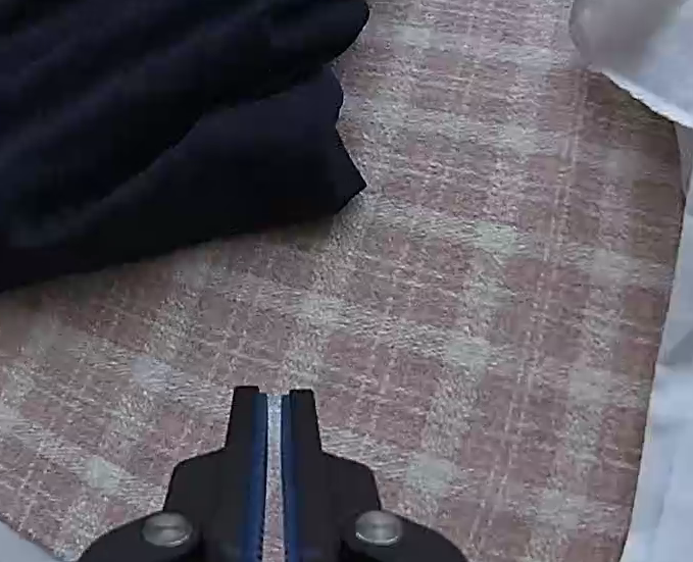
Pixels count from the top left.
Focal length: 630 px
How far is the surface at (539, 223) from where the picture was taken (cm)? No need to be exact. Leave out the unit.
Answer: 20
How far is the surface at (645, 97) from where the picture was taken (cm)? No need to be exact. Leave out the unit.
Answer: 18
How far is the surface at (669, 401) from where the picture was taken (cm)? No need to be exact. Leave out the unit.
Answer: 16
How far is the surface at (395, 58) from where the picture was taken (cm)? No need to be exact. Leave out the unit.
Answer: 24
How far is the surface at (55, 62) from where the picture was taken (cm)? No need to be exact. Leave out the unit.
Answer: 24
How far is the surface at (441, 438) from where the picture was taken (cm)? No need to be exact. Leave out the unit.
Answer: 18
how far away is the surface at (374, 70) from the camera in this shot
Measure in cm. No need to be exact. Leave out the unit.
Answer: 24
